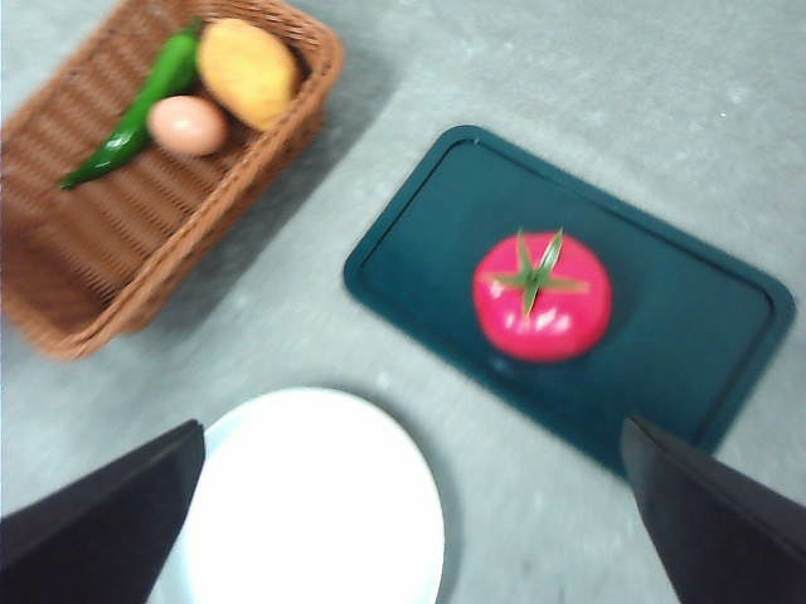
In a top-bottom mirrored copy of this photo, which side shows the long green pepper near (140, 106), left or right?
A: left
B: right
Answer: A
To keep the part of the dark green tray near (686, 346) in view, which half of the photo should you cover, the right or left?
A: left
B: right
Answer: A
